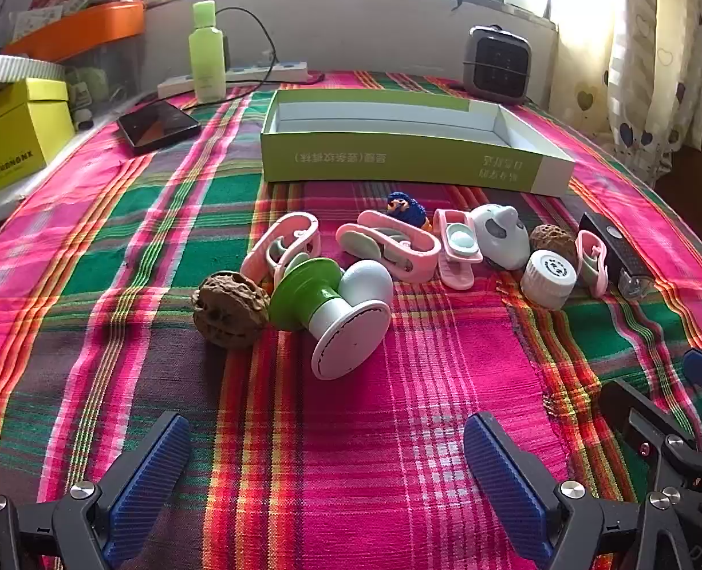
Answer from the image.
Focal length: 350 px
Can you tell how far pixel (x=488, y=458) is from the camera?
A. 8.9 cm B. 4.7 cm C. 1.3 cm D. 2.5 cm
A
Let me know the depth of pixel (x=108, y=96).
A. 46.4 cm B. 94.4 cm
A
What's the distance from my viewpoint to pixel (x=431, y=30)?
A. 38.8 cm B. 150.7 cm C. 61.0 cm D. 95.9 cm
C
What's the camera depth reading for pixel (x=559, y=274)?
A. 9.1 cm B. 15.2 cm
B
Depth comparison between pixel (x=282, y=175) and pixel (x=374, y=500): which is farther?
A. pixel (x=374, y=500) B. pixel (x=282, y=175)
B
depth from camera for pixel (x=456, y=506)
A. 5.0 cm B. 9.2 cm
B
